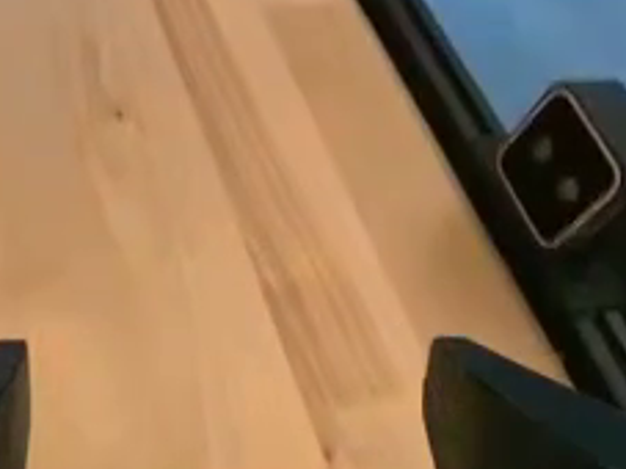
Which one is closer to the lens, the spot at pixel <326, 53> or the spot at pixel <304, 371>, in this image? spot at pixel <304, 371>
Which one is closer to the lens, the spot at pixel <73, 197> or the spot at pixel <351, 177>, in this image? spot at pixel <73, 197>
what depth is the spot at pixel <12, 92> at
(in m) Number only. 0.334
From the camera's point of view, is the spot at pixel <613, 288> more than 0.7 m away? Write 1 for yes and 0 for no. 0
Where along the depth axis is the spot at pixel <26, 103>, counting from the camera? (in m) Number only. 0.332
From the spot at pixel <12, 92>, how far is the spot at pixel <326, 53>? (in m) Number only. 0.140
